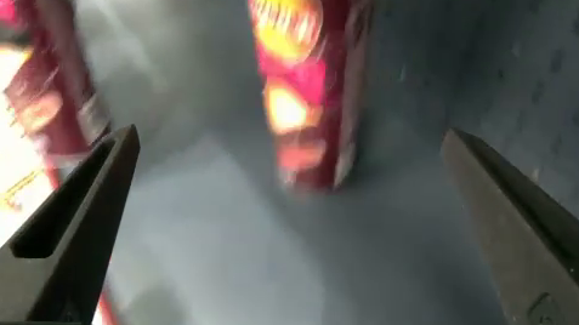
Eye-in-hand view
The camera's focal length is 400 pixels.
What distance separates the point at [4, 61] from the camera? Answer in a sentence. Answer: It's 22.6 cm away.
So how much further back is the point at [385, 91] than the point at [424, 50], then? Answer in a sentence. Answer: That's about 6.5 cm.
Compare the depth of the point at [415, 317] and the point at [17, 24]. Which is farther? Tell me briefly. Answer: Farther: the point at [415, 317]
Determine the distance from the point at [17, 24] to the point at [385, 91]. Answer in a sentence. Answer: The distance is about 30.3 cm.
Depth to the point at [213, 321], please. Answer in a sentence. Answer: That's 28.3 cm.
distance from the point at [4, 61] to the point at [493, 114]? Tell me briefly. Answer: About 33.3 cm.
